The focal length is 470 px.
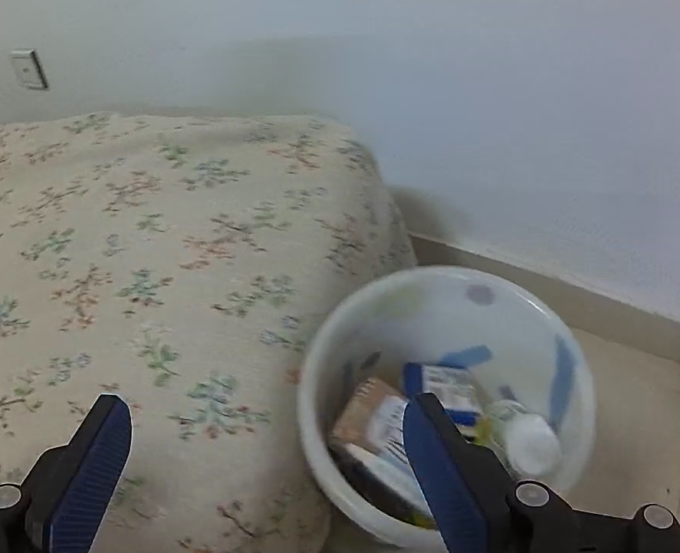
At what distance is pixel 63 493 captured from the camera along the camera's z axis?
69 mm

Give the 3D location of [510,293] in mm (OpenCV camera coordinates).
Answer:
(119, 11, 315)

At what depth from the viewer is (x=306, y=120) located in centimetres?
43.2

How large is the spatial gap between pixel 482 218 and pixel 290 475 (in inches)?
17.78

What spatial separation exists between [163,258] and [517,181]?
1.372 ft

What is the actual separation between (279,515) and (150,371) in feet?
0.382

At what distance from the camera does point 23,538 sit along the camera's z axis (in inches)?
2.33

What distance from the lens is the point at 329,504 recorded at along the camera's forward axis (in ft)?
1.025

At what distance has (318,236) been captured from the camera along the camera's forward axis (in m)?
0.336

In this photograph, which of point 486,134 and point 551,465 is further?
point 486,134

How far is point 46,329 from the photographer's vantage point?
290 millimetres

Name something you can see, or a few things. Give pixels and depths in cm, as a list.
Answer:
- white bin [450, 293]: 33.5 cm

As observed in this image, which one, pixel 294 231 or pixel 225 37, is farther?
pixel 225 37

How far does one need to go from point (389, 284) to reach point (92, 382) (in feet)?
0.675

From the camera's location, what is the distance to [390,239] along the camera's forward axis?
16.84 inches

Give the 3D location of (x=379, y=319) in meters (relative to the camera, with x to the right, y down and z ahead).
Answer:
(0.028, 0.030, 0.334)

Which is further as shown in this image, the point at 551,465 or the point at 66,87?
the point at 66,87

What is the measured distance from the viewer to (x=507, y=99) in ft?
1.543
